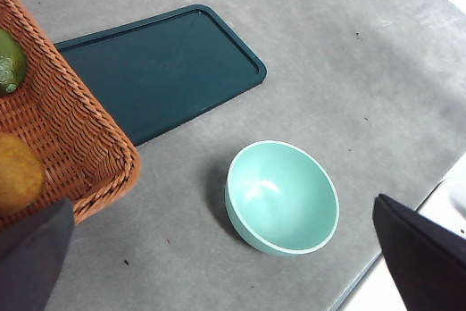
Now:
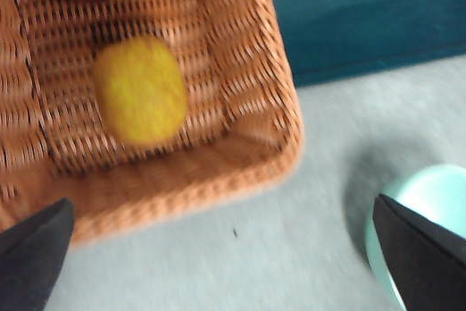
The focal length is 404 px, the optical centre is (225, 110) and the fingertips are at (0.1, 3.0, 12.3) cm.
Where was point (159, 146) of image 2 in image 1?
[29, 204]
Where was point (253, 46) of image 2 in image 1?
[81, 115]
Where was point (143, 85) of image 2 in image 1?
out of view
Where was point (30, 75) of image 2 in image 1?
out of view
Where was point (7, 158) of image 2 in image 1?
out of view
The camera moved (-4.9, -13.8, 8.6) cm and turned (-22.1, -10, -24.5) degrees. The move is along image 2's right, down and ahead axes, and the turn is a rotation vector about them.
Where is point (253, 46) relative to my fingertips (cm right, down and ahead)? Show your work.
In image 1: (81, 115)
Lens distortion: small
Corrected for the turn = (81, 115) rotated by (22.1, 10, 24.5) degrees = (191, -91)
Shift in y = -91 − 46 = -137 px
Pixels from centre = -91 − 110 = -201 px
Depth = (focal length × move down − pixels from centre × move ahead) / shift = (404 × (-13.8) − (-201) × 8.6) / (-137) = (-5575.2 − (-1728.6)) / (-137) = -3846.6 / (-137) = 28.1 cm
Right of the camera = (x − centre x) × depth / focal length = (253 − 225) × 28.1 / 404 = 1.9 cm
Down from the camera = (y − centre y) × depth / focal length = (46 − 110) × 28.1 / 404 = -4.5 cm
From the fingertips = (right, down, depth) − fingertips = (1.9, -4.5, 28.1) − (0.1, 3.0, 12.3) = (1.8, -7.5, 15.8) cm
Between the fingers? no
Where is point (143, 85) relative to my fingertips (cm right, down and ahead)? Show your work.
In image 1: out of view, so can't triangulate
Depth by eye ≈ 24.9 cm
Right of the camera = (x − centre x) × depth / focal length = (143 − 225) × 24.9 / 404 = -5.1 cm
Down from the camera = (y − centre y) × depth / focal length = (85 − 110) × 24.9 / 404 = -1.5 cm
From the fingertips = (right, down, depth) − fingertips = (-5.1, -1.5, 24.9) − (0.1, 3.0, 12.3) = (-5.2, -4.5, 12.6) cm
Between the fingers? no
